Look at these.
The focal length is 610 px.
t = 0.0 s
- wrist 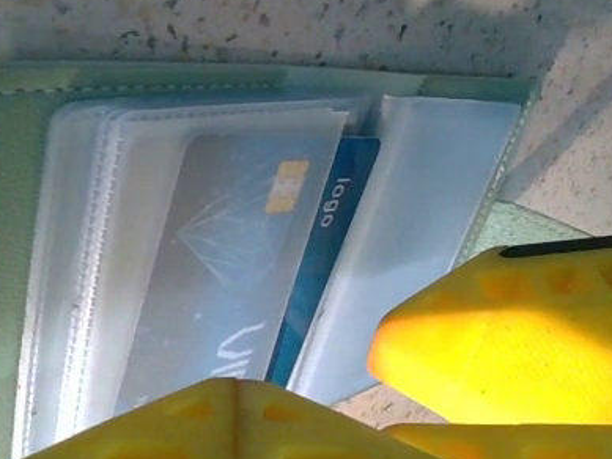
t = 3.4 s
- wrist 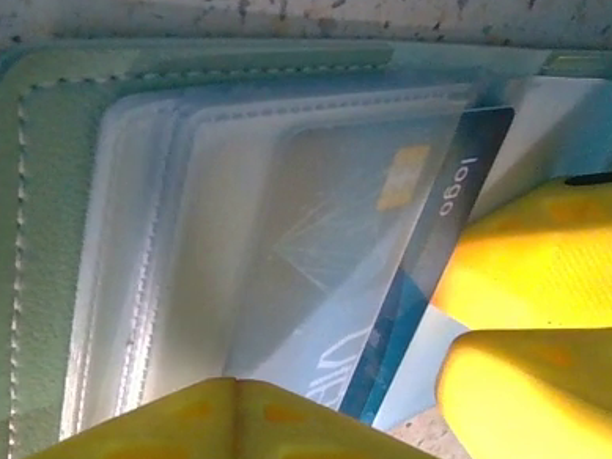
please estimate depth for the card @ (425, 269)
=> 0.126 meters
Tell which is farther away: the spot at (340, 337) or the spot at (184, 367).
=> the spot at (340, 337)
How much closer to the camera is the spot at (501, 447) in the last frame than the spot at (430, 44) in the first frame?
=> 0.046 meters
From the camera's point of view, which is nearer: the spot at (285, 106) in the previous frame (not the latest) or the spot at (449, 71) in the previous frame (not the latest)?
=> the spot at (285, 106) in the previous frame (not the latest)
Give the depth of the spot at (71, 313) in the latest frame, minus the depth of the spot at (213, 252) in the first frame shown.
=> -0.035 meters
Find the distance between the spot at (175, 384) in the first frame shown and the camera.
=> 0.125 meters
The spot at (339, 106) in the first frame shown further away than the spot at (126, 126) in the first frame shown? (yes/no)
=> yes
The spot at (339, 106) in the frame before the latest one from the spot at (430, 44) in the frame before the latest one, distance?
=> 0.039 meters
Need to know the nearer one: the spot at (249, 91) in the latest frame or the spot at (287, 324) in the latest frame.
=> the spot at (249, 91) in the latest frame
